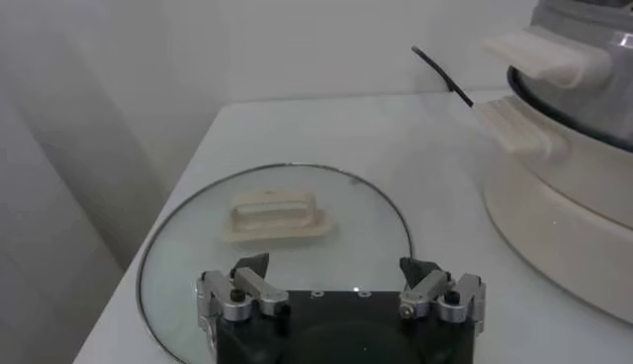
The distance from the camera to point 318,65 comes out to 59.6 centimeters.
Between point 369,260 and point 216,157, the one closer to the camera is point 369,260.
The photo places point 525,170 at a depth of 29.3 centimeters.
